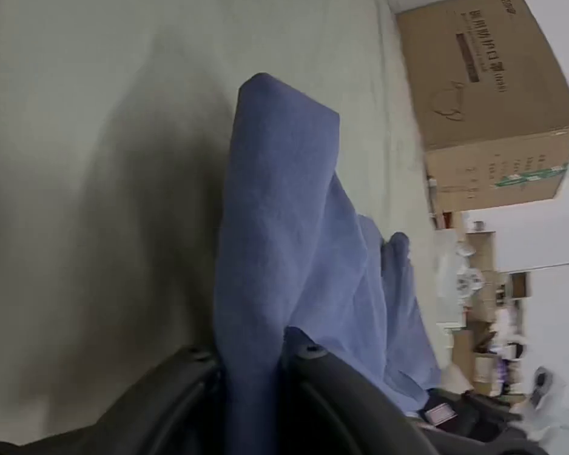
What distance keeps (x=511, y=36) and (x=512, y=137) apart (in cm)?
36.9

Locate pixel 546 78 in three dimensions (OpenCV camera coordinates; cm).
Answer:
(76.5, -39.5, 74.6)

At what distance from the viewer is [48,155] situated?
3.30 inches

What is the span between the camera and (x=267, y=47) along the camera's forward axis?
20.2cm

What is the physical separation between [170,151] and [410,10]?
129.3 cm

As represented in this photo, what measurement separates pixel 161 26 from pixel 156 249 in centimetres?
9.4

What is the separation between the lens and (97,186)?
99mm

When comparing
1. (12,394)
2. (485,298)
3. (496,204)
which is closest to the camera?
(12,394)

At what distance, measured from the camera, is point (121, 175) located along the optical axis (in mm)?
107

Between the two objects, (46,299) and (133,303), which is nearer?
(46,299)

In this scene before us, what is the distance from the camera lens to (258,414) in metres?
0.084

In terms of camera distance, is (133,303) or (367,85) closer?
(133,303)

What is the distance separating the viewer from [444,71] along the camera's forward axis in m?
0.923

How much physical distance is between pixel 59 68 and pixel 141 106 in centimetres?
3.5

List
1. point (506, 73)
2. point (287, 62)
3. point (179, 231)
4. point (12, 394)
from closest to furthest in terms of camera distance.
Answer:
point (12, 394) → point (179, 231) → point (287, 62) → point (506, 73)

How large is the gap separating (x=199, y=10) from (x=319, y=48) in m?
0.167

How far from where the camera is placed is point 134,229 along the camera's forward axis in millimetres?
111

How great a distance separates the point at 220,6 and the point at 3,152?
14.2 centimetres

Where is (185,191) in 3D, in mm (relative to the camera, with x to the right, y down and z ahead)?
(-40, -14, 133)

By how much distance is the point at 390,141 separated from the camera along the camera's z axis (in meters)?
0.501

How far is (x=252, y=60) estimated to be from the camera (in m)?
0.184

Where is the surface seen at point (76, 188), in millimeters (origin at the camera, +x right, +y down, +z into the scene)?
(-63, -11, 93)

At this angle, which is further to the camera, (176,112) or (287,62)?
(287,62)
